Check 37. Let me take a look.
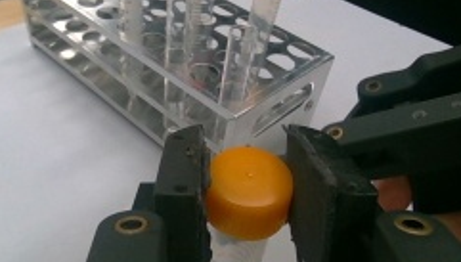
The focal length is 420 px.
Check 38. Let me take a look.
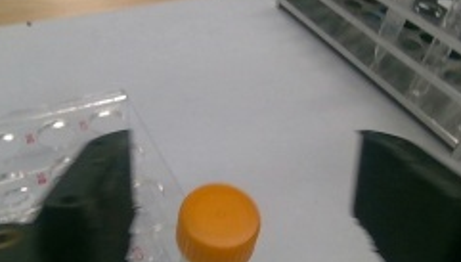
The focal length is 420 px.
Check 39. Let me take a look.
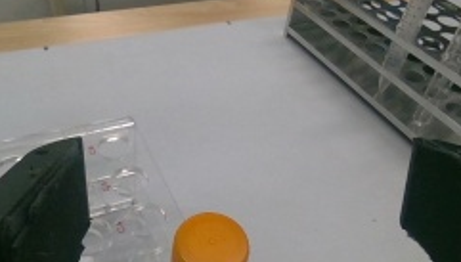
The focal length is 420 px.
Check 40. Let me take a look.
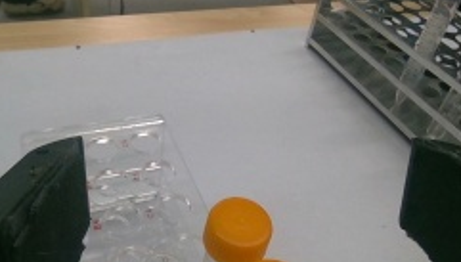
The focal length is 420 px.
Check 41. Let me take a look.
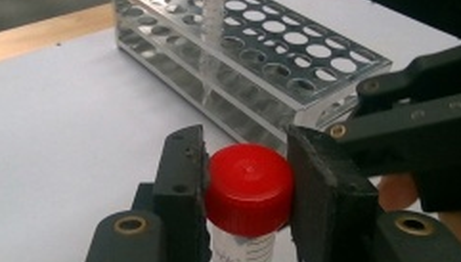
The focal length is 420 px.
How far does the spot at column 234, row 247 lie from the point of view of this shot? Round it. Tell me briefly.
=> 10 cm, roughly.
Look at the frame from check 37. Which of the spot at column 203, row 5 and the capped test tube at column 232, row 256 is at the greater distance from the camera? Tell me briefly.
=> The spot at column 203, row 5 is further away.
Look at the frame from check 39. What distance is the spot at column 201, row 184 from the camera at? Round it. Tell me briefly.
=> About 29 cm from the camera.
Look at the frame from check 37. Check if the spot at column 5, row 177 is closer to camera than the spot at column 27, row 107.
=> yes
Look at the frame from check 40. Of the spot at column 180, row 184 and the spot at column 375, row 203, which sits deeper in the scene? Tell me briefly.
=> The spot at column 375, row 203.
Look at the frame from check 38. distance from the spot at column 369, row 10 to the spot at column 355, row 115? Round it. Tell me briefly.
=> It comes to 10 cm.
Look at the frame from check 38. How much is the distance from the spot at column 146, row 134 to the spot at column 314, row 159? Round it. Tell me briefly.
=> Roughly 14 cm.
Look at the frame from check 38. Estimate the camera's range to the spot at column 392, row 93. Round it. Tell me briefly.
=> 35 cm.
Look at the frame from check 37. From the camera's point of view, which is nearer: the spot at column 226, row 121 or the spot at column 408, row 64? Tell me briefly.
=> Pretty sure it's the spot at column 226, row 121.
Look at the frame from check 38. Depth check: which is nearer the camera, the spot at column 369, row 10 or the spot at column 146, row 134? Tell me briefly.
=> The closer one is the spot at column 146, row 134.
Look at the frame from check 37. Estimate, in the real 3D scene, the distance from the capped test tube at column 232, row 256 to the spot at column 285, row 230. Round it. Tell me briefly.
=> 17 cm or so.
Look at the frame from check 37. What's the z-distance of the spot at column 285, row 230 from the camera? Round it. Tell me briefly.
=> 26 cm from the camera.
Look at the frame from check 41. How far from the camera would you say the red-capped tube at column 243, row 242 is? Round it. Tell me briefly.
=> Roughly 10 cm from the viewpoint.
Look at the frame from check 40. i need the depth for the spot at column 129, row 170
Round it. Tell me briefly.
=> 21 cm.
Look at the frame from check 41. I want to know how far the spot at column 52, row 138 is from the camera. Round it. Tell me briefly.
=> Close to 33 cm.
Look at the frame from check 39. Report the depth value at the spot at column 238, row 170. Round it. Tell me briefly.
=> 30 cm.
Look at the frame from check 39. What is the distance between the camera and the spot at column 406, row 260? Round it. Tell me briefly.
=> I'd estimate 26 cm.
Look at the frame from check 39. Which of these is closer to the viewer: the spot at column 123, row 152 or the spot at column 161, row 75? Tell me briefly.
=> The closer one is the spot at column 123, row 152.
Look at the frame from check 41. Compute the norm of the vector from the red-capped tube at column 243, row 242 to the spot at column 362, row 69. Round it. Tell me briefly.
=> The distance is about 24 cm.
